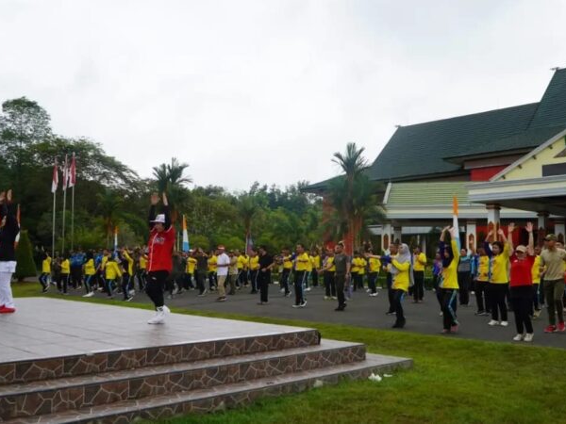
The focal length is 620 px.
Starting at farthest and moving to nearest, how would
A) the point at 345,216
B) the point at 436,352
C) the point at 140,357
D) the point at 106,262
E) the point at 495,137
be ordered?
the point at 495,137, the point at 345,216, the point at 106,262, the point at 436,352, the point at 140,357

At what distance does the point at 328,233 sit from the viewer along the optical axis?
3867 cm

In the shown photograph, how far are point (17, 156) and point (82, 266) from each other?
116 ft

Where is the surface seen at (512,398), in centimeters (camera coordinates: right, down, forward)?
(275, 223, 734)

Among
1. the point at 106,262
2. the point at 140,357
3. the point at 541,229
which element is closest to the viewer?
the point at 140,357

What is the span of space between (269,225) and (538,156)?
117 ft

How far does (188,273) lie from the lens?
28.8 meters

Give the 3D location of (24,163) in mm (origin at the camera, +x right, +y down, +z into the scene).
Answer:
(-24602, -4638, 60428)

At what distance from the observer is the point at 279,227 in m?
56.3

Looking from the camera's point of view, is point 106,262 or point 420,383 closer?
point 420,383

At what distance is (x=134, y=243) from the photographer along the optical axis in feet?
173

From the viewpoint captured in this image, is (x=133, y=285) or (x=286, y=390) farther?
(x=133, y=285)

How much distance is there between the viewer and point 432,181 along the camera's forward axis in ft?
152

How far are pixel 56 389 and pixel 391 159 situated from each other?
47.2m

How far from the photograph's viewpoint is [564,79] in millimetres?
41833

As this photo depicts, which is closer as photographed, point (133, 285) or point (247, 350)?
point (247, 350)

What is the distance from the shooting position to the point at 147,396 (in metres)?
6.51

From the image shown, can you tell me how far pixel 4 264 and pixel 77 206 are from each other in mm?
49498

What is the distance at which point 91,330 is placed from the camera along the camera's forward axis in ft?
28.5

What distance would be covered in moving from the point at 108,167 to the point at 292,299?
4284 centimetres

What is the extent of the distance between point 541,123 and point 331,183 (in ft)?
48.9

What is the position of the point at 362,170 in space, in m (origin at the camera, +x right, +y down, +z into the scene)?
(4.83, -2.54, 37.53)

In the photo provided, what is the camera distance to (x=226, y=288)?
30.1 metres
